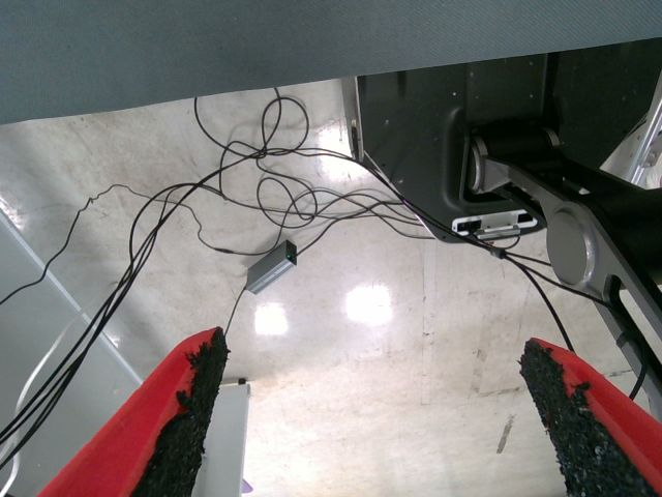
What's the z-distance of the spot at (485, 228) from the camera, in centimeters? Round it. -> 100 centimeters
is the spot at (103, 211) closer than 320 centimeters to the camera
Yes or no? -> yes
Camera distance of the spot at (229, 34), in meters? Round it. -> 0.17 meters
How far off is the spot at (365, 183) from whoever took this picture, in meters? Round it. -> 1.30 meters
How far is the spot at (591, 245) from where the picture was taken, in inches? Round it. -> 19 inches
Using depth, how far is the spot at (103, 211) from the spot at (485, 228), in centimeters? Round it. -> 117 centimeters
